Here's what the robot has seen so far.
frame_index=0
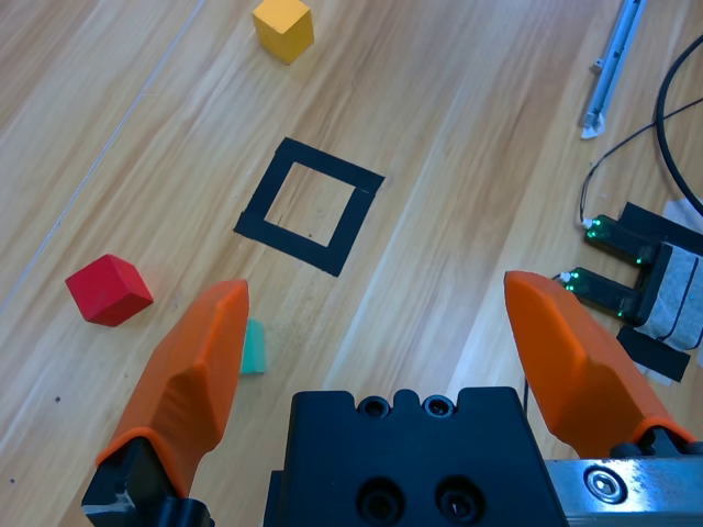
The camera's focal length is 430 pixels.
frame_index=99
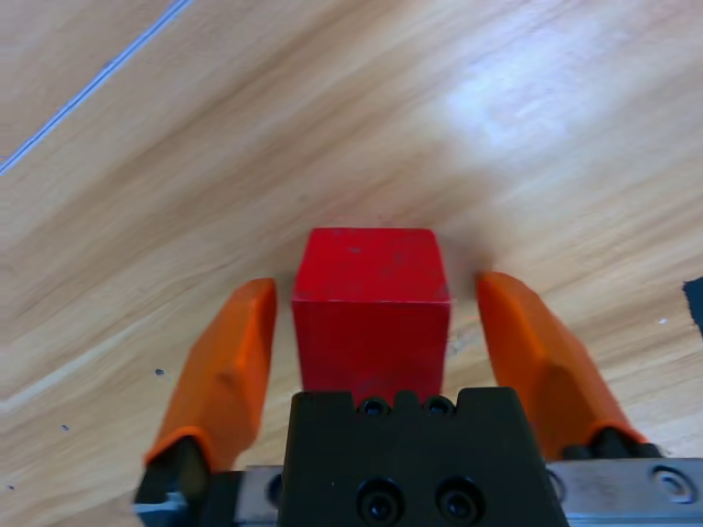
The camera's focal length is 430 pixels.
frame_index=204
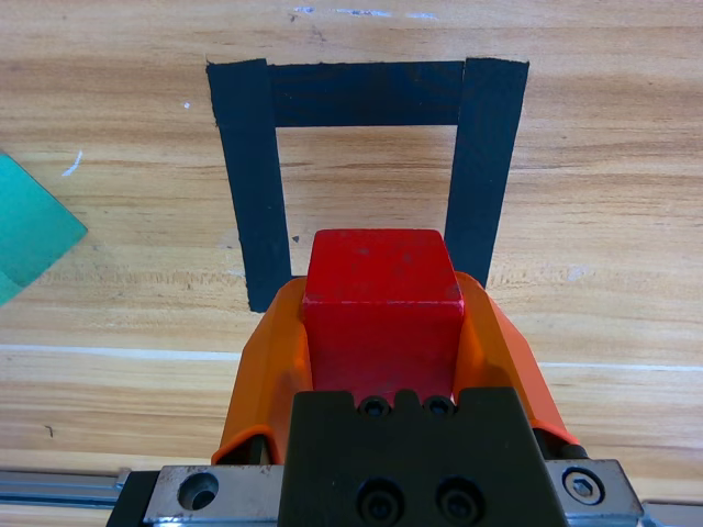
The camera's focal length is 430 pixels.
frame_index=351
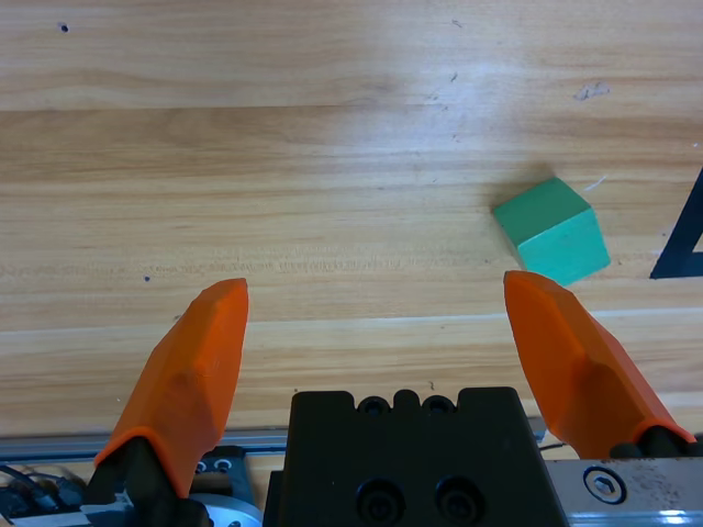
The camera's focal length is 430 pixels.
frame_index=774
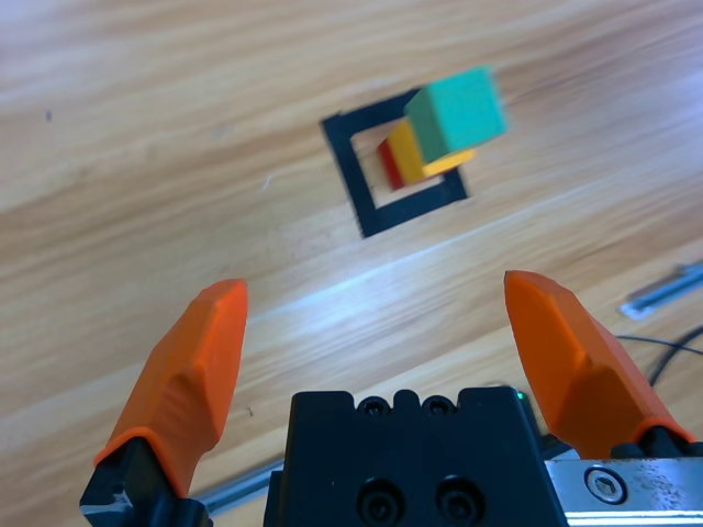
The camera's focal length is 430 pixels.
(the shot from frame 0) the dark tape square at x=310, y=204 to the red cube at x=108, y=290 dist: 0.177 m
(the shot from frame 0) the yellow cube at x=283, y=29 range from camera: 0.387 m
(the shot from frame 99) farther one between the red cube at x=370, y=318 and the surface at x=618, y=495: The red cube at x=370, y=318
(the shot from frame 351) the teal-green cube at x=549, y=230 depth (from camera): 0.213 m
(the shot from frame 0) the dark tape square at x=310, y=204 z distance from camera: 0.387 m
